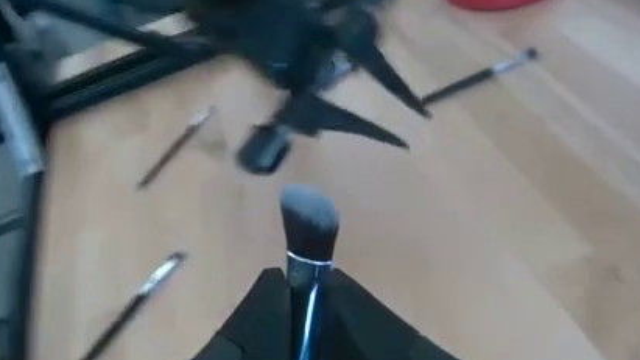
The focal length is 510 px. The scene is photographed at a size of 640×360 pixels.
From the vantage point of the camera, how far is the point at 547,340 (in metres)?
0.366

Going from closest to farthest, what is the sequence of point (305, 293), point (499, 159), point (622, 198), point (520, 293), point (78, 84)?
point (305, 293)
point (520, 293)
point (622, 198)
point (499, 159)
point (78, 84)

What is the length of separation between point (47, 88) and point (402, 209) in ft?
1.940

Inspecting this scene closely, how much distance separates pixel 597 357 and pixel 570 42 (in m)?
0.380

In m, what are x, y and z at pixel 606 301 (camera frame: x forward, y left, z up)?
(0.379, -0.202, -0.087)

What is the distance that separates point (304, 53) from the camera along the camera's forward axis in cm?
35.6

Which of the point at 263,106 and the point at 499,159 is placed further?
the point at 263,106

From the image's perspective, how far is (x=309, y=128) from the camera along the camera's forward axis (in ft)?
1.250

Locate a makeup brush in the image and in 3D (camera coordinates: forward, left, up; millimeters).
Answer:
(305,270), at (102, 3, -18)

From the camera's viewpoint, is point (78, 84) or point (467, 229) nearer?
point (467, 229)

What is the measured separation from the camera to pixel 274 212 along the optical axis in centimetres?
50.8

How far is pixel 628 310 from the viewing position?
372 mm

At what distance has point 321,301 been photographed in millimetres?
95

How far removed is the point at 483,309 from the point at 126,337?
30.2 cm

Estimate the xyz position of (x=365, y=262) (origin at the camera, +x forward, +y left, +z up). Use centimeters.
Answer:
(44.2, -3.8, -7.2)

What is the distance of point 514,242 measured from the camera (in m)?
0.430

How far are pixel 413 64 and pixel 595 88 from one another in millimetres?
194

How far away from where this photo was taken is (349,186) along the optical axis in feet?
1.689
